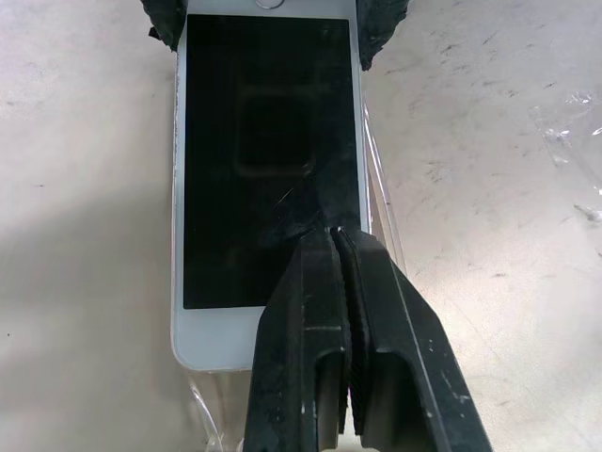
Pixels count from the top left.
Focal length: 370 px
* **depth of the spot at (10, 92):** 109 millimeters.
* **the spot at (562, 131) depth estimate:** 125 millimeters.
* **the spot at (544, 88) minus the spot at (215, 94) depth:** 26 millimeters.
* **depth at the spot at (588, 290):** 113 millimeters.
* **distance from camera to the spot at (421, 43):** 129 millimeters.
* **the spot at (408, 93) to the spot at (588, 290) straight line:** 84 millimeters.
